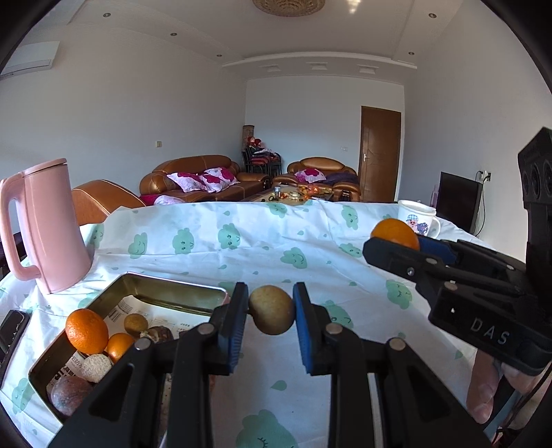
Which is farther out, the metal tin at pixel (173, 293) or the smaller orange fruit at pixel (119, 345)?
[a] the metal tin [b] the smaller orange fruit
a
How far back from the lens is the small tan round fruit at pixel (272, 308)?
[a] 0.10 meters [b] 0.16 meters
a
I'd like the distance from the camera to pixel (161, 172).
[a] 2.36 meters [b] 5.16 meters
a
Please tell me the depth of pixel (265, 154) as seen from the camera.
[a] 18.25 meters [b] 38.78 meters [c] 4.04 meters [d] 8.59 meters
c
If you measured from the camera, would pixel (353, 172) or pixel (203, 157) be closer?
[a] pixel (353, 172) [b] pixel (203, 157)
b
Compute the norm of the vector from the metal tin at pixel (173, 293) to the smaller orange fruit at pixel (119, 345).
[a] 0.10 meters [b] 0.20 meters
a
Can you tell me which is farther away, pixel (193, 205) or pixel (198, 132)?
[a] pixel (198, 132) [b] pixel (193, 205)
a
